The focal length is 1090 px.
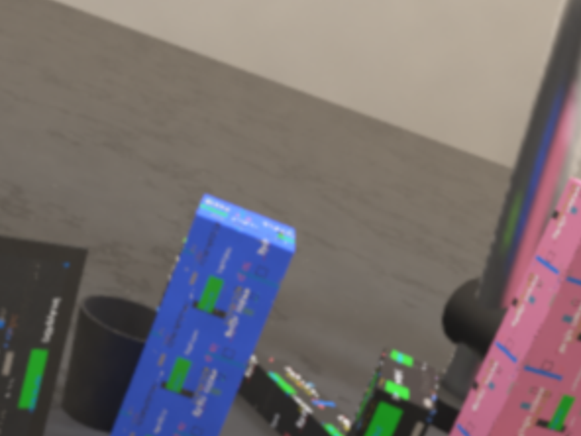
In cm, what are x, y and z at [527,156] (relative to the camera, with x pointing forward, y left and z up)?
(109.9, -23.9, 6.3)

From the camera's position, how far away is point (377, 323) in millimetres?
1470

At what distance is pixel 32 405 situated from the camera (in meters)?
0.514

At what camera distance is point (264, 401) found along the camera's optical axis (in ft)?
3.270

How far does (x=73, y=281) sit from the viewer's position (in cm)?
51.5

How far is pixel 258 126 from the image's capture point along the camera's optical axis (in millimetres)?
2882

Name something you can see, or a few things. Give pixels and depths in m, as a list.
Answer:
- box (197, 354): 0.746 m

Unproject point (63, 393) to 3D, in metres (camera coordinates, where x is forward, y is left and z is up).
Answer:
(0.859, 0.177, -0.138)

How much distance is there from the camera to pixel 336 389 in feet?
3.761

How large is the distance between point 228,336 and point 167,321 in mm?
42

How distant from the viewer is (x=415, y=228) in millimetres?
2324

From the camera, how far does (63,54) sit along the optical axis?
273.7 cm
